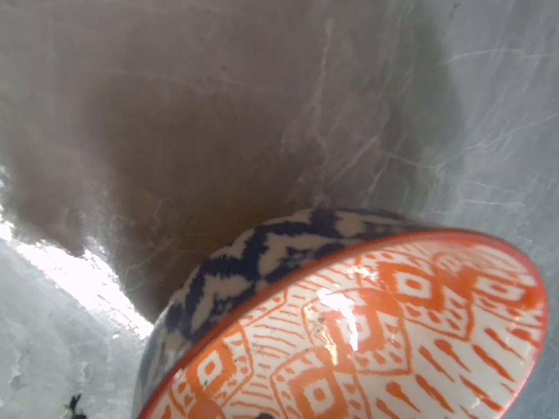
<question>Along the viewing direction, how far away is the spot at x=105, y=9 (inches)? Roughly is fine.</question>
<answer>3 in</answer>
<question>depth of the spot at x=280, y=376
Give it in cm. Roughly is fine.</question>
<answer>15 cm</answer>
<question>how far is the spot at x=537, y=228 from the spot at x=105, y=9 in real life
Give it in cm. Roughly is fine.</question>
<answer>20 cm</answer>
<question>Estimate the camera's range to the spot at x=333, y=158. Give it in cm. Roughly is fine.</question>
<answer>14 cm</answer>
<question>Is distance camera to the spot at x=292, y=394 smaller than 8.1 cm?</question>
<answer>nope</answer>
